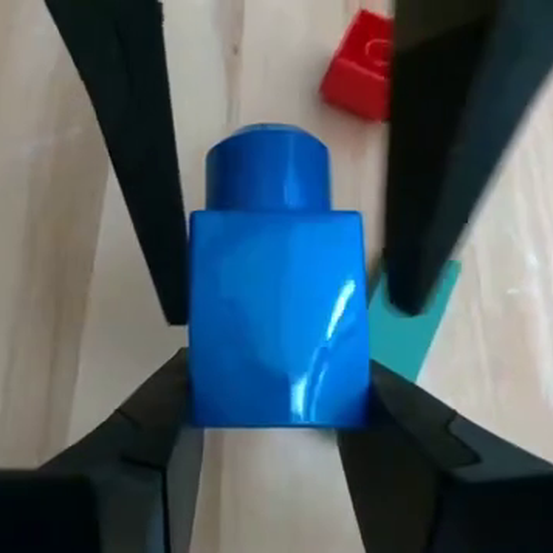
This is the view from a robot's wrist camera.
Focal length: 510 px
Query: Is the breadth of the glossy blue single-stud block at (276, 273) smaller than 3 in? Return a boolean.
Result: True
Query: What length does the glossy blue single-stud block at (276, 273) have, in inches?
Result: 2.1 in
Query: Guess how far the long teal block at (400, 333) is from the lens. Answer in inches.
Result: 6.3 in
